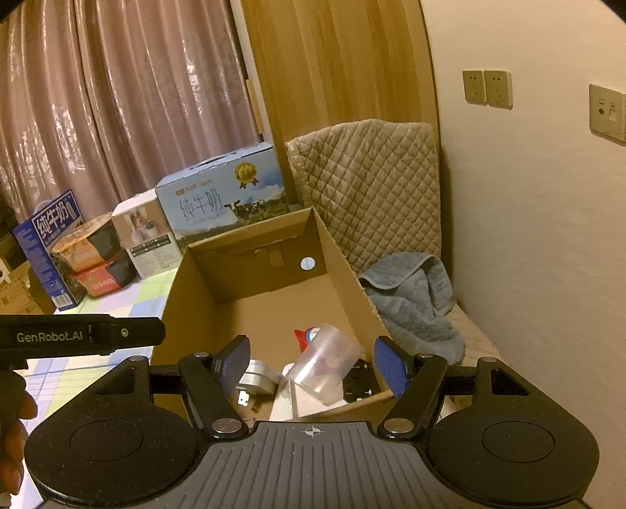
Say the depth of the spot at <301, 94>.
0.656m, roughly.

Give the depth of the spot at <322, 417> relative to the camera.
Looks like 0.175m.

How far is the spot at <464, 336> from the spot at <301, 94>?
They're about 0.777m apart.

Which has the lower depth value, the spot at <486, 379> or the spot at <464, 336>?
The spot at <486, 379>.

